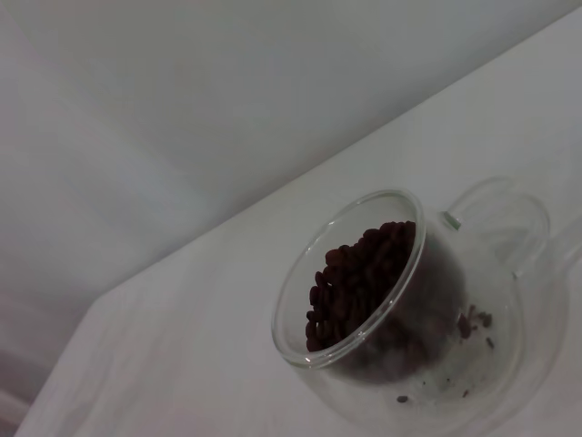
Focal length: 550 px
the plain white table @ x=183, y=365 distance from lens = 47.7 cm.
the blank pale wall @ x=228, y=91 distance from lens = 50.3 cm.
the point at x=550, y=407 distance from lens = 20.6 cm.
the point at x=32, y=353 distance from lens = 107.3 cm.
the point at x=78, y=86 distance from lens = 53.5 cm.
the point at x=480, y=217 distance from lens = 29.9 cm.
